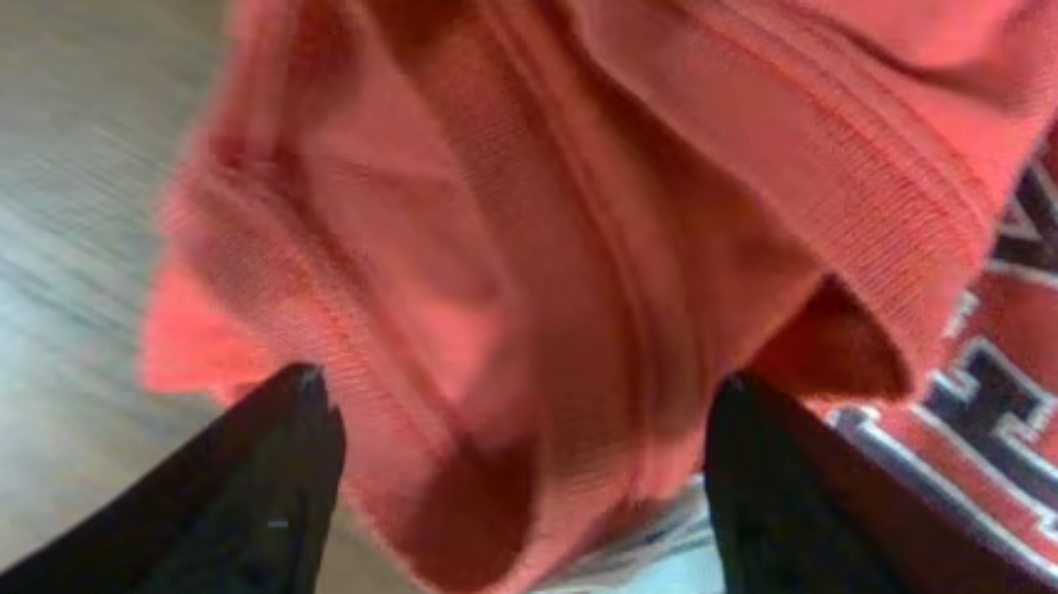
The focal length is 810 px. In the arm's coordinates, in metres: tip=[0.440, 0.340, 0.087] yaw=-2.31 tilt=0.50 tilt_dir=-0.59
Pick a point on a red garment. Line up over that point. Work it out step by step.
Red garment: pixel (679, 33)
Going straight down, the gripper lands at: (521, 485)
Error right in the image ~ 0.020 m
Error up in the image ~ 0.056 m
Image right, in the arm's axes = (cos(yaw), sin(yaw)) = (cos(-2.31), sin(-2.31)) = (-0.674, -0.739)
Image up, in the arm's axes = (-sin(yaw), cos(yaw)) = (0.739, -0.674)
Move = error right * image right + error up * image up = 0.020 * (-0.674, -0.739) + 0.056 * (0.739, -0.674) = (0.028, -0.053) m
Goal = tip + move = (0.440, 0.340) + (0.028, -0.053) = (0.468, 0.287) m
Length of the move = sqrt(0.028**2 + (-0.053)**2) = 0.060 m
Already lined up (within 0.02 m)? 0.060 >= 0.02, so no
